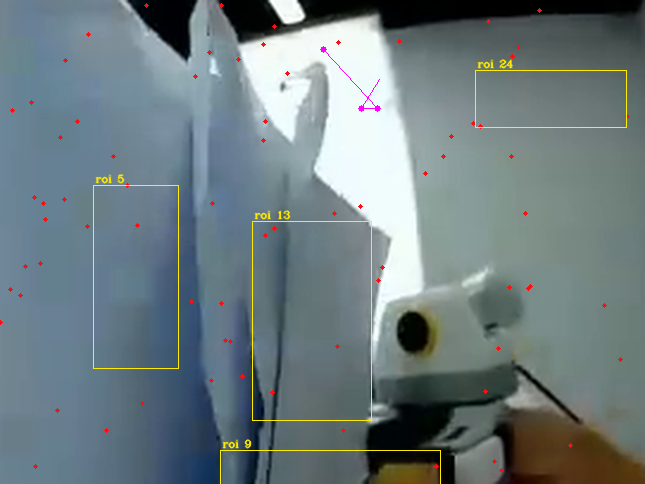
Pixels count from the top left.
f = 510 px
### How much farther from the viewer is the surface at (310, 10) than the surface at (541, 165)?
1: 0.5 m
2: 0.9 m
1: 0.5 m

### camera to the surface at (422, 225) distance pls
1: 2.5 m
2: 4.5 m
1: 2.5 m

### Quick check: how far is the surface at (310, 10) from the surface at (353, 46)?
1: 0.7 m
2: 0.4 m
2: 0.4 m

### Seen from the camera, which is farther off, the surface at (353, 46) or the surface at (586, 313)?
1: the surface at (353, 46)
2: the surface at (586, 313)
1: the surface at (353, 46)

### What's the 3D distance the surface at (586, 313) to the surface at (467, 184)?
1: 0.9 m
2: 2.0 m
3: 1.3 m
1: 0.9 m

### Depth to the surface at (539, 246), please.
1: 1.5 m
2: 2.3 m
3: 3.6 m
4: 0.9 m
2: 2.3 m

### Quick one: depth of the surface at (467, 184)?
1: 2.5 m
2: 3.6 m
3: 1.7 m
1: 2.5 m

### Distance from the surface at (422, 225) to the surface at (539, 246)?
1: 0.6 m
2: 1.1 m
1: 0.6 m

